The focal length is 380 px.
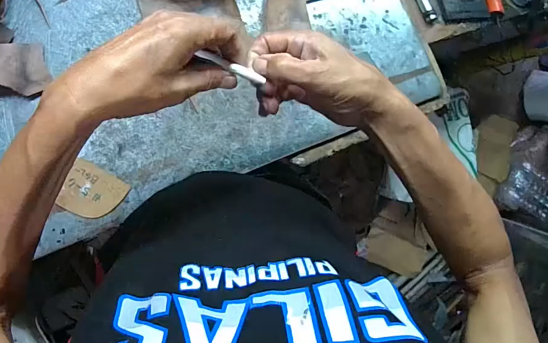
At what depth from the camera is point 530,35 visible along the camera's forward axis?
3.764 feet

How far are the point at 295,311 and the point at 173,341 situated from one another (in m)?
0.088

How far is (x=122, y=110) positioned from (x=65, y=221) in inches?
12.04

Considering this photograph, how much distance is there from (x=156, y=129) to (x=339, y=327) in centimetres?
36.9

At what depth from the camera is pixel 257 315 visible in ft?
0.831

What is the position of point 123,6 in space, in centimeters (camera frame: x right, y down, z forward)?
(-21.2, -24.6, 48.4)

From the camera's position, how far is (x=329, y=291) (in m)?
0.270

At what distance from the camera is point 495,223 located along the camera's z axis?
1.105 feet

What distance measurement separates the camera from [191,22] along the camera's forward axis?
0.239 m

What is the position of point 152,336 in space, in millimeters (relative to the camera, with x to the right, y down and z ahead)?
(-81, 114, 233)

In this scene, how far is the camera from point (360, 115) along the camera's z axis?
0.317m

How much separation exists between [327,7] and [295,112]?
18.9 cm

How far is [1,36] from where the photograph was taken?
1.373ft

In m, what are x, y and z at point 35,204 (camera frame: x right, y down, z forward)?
(-0.175, 0.023, 0.239)

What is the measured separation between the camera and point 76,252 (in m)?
0.478

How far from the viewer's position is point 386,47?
0.581m
